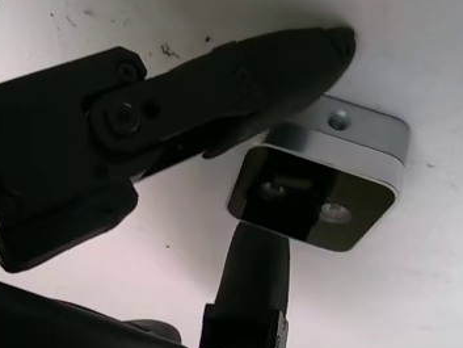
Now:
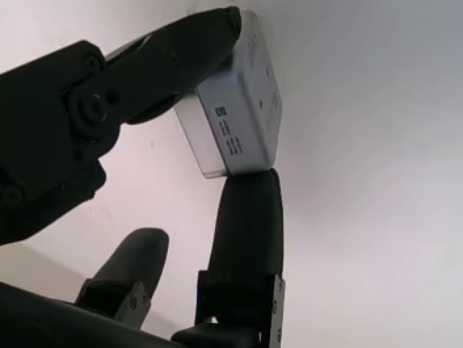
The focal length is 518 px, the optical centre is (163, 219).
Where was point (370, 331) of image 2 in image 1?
out of view
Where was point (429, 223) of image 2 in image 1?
out of view
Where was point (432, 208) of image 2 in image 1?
out of view
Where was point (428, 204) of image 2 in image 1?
out of view
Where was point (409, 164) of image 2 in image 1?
out of view
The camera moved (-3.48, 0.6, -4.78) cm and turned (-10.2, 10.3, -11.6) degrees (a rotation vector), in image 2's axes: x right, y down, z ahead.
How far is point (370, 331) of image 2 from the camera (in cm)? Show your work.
Match in image 1: out of view, so can't triangulate
Depth: about 38.1 cm
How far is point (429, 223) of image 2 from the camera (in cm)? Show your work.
Match in image 1: out of view, so can't triangulate
Depth: about 23.9 cm
